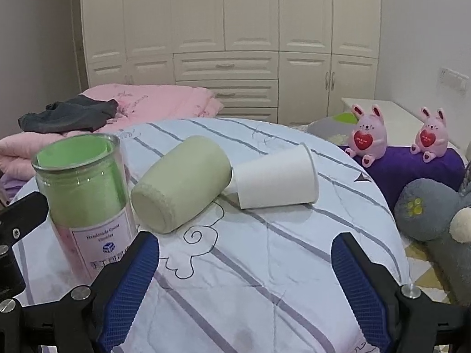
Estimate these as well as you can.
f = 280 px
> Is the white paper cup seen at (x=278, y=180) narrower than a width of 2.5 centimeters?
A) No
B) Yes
A
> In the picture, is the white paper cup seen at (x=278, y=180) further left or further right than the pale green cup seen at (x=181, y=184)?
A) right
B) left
A
